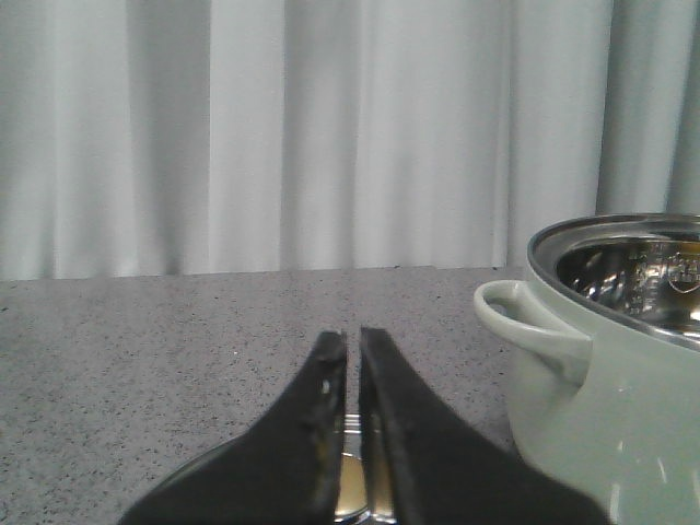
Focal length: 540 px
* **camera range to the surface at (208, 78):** 0.625 metres
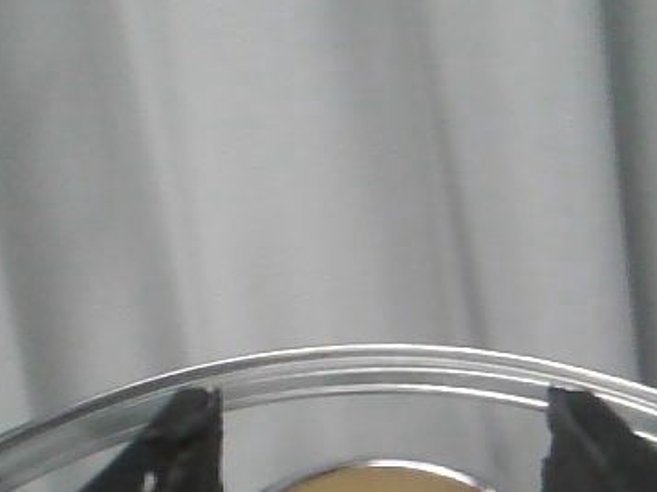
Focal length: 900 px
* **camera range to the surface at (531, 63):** 0.555 metres
